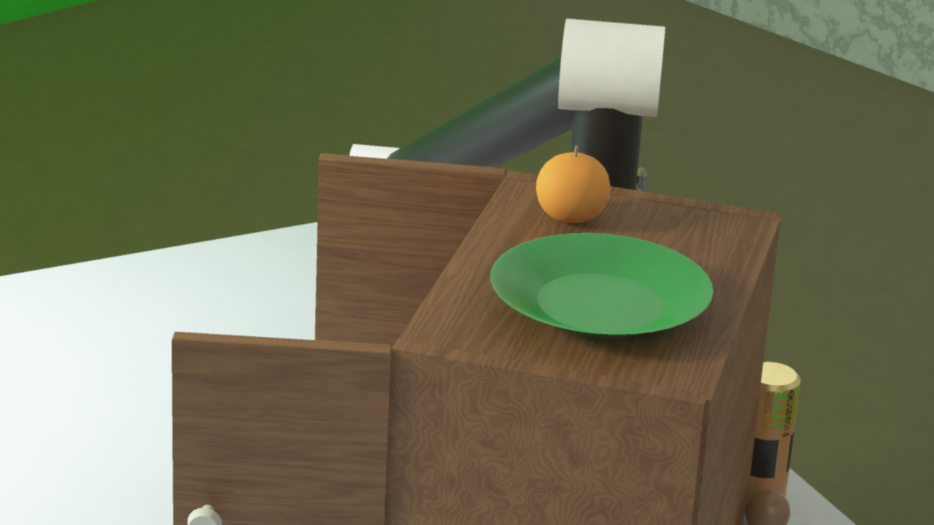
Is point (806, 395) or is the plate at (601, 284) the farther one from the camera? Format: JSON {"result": "point (806, 395)"}
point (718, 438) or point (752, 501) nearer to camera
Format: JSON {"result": "point (718, 438)"}
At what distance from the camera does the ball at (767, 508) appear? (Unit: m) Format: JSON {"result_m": 2.20}
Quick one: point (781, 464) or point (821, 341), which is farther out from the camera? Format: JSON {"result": "point (821, 341)"}
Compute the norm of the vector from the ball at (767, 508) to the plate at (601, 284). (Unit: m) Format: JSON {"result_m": 0.36}
